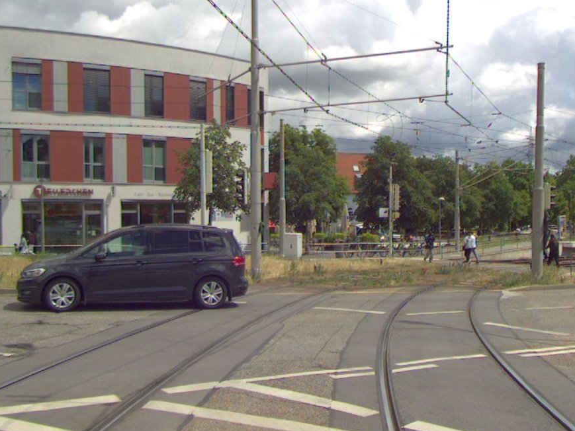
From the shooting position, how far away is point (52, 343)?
8778mm

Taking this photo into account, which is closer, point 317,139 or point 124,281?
point 124,281

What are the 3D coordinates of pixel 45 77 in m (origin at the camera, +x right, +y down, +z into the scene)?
(-14.19, -7.78, 38.32)

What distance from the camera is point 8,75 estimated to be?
37.6 meters

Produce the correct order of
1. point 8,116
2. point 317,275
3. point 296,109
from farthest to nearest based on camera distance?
point 8,116 > point 317,275 > point 296,109

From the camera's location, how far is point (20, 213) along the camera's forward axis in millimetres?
37838

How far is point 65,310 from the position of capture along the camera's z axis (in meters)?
12.4

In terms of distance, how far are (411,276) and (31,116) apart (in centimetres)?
2553

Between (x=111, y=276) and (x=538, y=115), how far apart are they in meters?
15.7

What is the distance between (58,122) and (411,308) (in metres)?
30.6

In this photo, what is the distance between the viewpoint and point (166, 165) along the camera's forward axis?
42037 mm

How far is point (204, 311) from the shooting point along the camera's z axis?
12.5 m

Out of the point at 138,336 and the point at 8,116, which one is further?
the point at 8,116

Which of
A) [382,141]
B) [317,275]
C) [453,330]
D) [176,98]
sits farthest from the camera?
[382,141]

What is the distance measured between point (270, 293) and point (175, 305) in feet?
11.4

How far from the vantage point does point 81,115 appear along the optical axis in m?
39.2

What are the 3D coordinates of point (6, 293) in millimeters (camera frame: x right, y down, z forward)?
(-6360, 1690, 14742)

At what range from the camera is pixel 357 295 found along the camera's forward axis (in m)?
16.1

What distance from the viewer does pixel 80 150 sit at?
39271mm

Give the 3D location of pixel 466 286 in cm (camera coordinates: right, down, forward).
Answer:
(538, 206, 1956)

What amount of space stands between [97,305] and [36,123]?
95.4 feet

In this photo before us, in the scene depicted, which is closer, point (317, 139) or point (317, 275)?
point (317, 275)

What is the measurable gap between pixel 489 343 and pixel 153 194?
1353 inches
